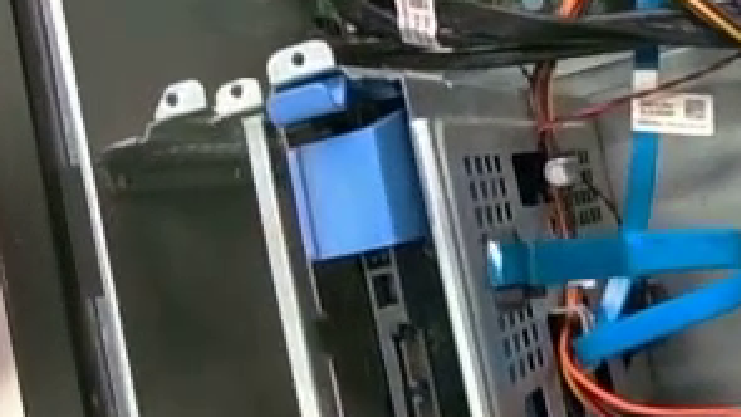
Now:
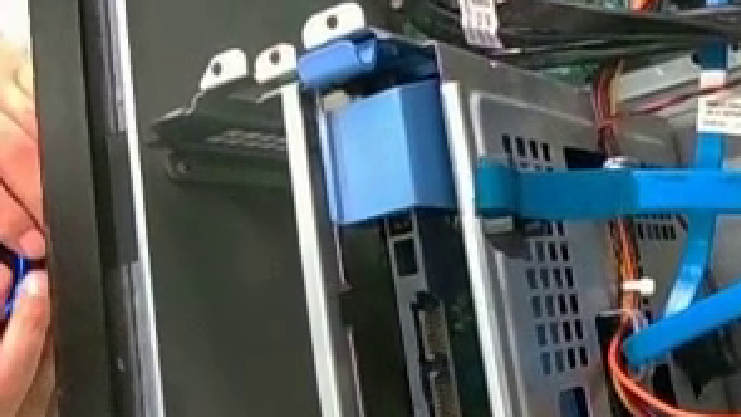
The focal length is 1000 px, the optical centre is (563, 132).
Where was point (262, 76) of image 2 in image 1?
[223, 109]
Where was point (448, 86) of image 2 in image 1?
[418, 122]
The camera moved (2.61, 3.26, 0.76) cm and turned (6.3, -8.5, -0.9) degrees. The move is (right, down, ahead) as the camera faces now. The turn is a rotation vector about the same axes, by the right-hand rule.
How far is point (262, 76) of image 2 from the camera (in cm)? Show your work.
In image 1: (223, 109)
Lens distortion: small
Corrected for the turn = (223, 109) rotated by (-6.3, 8.5, 0.9) degrees = (381, 214)
Disparity in y = 214 - 76 = 138 px
Pixels from centre = 214 - 132 = 82 px
Depth = (focal length × move down - pixels from centre × move ahead) / disparity = (1000 × 3.26 - 82 × 0.76) / 138 = (3260 - 62.32) / 138 = 3197.68 / 138 = 23.2 cm
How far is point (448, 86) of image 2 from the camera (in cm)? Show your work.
In image 1: (418, 122)
Lens distortion: small
Corrected for the turn = (418, 122) rotated by (-6.3, 8.5, 0.9) degrees = (566, 231)
Disparity in y = 231 - 86 = 145 px
Pixels from centre = 231 - 132 = 99 px
Depth = (focal length × move down - pixels from centre × move ahead) / disparity = (1000 × 3.26 - 99 × 0.76) / 145 = (3260 - 75.24) / 145 = 3184.76 / 145 = 22.0 cm
